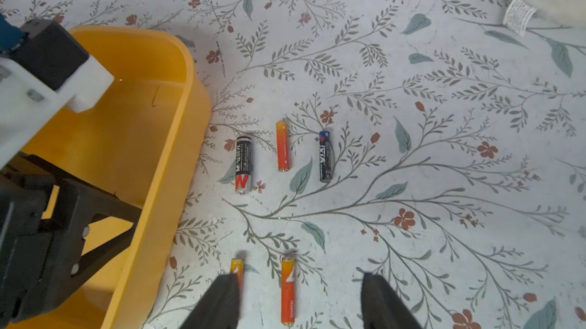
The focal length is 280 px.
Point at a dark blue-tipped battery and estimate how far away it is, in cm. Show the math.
Pixel: (325, 162)
Endpoints: (324, 131), (326, 182)
Size in pixels = sqrt((326 - 324)^2 + (182 - 131)^2) = 51 px
Real size ≈ 4.3 cm
Depth = focal length * real size / size in pixels = 280 * 4.3 / 51 = 23.6 cm
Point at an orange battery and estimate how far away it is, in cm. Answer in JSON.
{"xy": [287, 262], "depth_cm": 22.1}
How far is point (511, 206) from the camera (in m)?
0.221
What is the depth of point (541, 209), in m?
0.218
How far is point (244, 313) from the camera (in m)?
0.221
